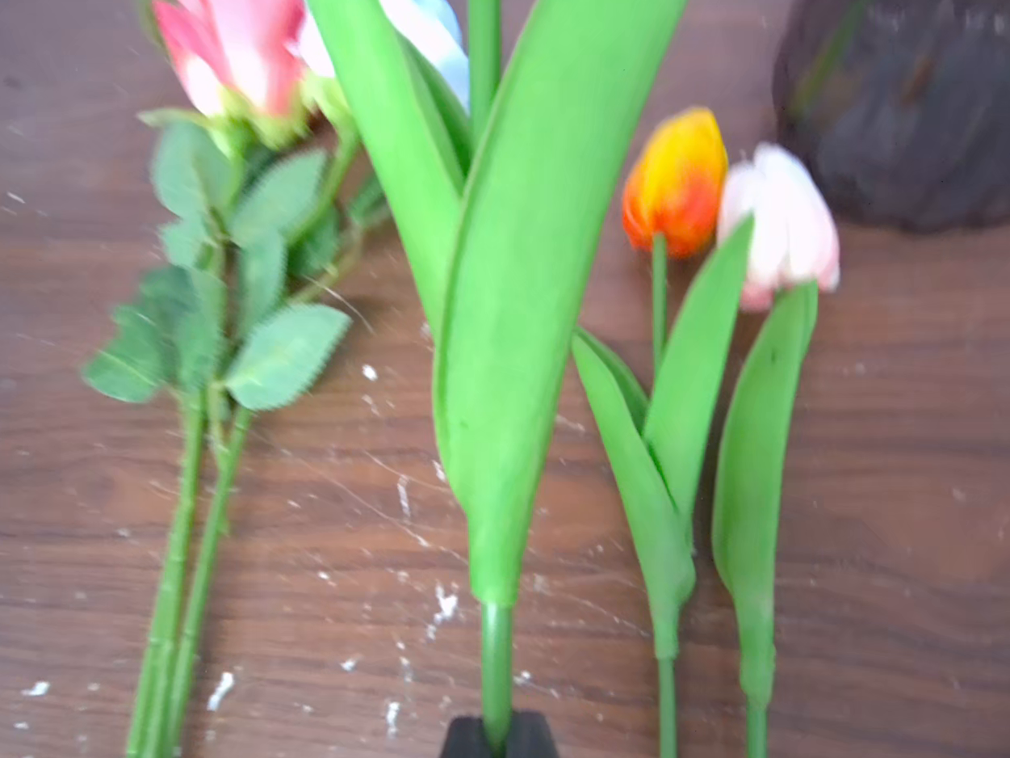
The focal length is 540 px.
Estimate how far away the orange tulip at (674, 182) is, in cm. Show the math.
Physical size ~ 4.5 cm
Edge pixels: (664, 237), (688, 110)
Apparent size = sqrt((688 - 664)**2 + (237 - 110)**2) = 129 px
Depth = focal length * physical size / apparent size = 540 * 4.5 / 129 = 18.8 cm
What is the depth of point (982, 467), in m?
0.17
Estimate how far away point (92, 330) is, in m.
0.28
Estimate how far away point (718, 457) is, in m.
0.18
